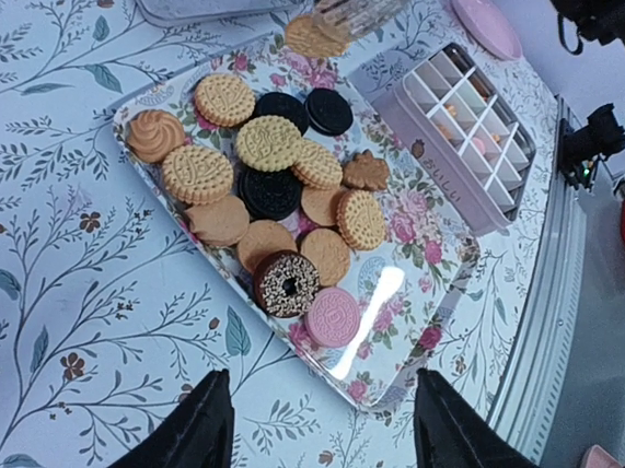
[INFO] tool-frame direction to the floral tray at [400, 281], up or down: down
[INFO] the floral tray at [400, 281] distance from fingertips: 22.2 cm
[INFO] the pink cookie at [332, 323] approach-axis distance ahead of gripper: 13.0 cm
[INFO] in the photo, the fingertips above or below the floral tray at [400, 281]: below
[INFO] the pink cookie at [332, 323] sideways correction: right: 0.6 cm
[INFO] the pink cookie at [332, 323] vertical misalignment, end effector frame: down: 10.0 cm
